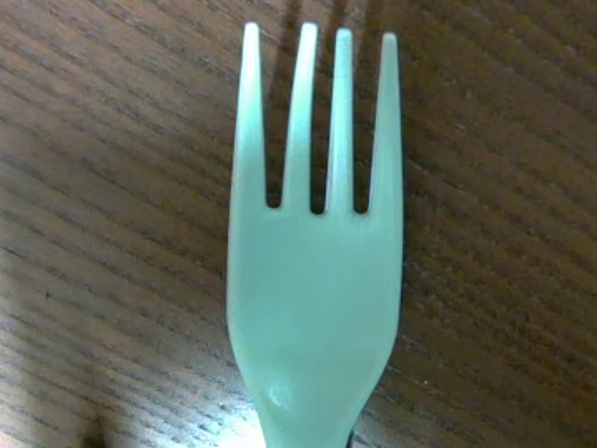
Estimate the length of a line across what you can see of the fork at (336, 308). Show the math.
Physical span ≈ 2.6 cm
Endpoints: (228, 304), (397, 311)
Apparent span = √((397 − 228)² + (311 − 304)²) = 169 px
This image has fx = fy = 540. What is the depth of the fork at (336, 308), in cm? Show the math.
Distance from the camera = focal length × physical span ÷ apparent span = 540 × 2.6 ÷ 169 = 8.3 cm
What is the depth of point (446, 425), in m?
0.093
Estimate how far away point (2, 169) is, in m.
0.080
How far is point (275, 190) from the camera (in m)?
0.079
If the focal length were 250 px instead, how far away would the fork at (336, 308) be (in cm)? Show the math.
Distance from the camera = focal length × physical span ÷ apparent span = 250 × 2.6 ÷ 169 = 3.8 cm
